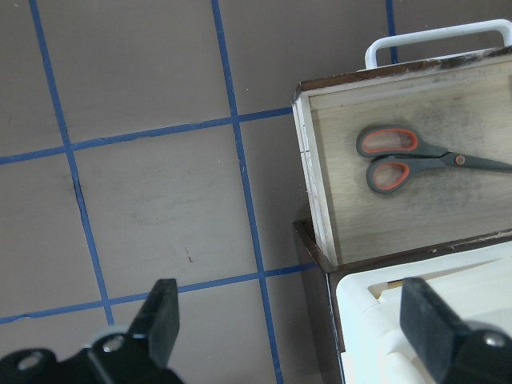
Operator: How far ahead of the fingertips is the scissors at (400, 156), measured along the gripper's pointing direction?
Robot: roughly 282 millimetres
Operator: The drawer at (308, 177): lateral and vertical shift needed to align the TCP?
Robot: right: 34 millimetres, up: 1 millimetre
Operator: The drawer at (308, 177): still ahead of the fingertips after they advance 600 millimetres in the direction they face?
Robot: no
Operator: what sideways move puts the gripper in line with the scissors at (400, 156)?
Robot: right: 140 millimetres
Operator: For the scissors at (400, 156), give the up-or-down offset from the gripper's boresight in the wrist image.
Robot: up: 22 millimetres
